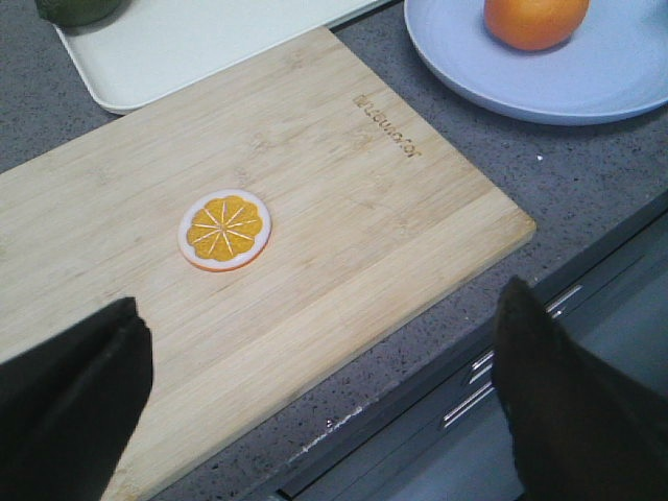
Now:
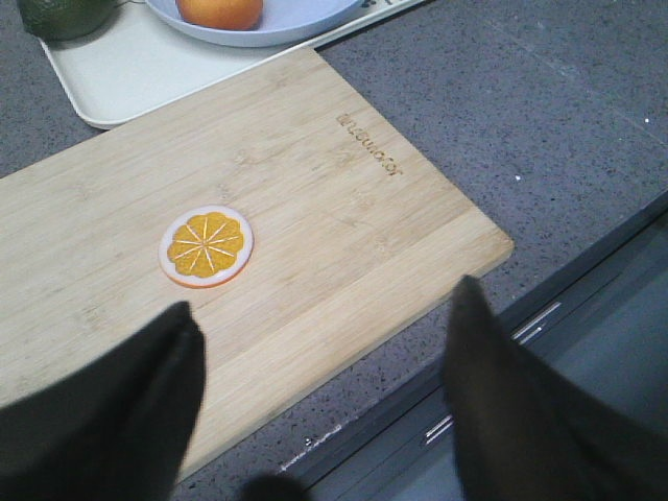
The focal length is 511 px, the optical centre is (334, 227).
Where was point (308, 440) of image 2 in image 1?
[329, 422]
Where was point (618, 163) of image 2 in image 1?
[643, 141]
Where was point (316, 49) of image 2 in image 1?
[332, 29]
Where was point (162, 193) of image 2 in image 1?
[179, 177]
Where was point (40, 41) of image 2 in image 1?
[55, 27]
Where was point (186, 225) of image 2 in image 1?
[204, 209]
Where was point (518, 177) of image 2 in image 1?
[540, 157]
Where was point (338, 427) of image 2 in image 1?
[359, 409]
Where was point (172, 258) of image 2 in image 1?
[191, 242]
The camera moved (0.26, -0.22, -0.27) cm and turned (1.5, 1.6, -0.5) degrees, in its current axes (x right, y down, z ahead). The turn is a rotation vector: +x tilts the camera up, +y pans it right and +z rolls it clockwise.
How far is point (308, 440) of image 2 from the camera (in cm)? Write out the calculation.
In image 1: (329, 422)
Lens distortion: small
Without the rotation = (329, 422) rotated by (-1.5, -1.6, 0.5) degrees = (313, 438)
Disparity in x = 313 - 308 = 5 px, too small to triangulate
Depth ≈ 26.4 cm
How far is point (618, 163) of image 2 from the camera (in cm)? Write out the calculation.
In image 1: (643, 141)
Lens distortion: small
Without the rotation = (643, 141) rotated by (-1.5, -1.6, 0.5) degrees = (623, 159)
Disparity in x = 623 - 618 = 5 px, too small to triangulate
Depth ≈ 35.1 cm
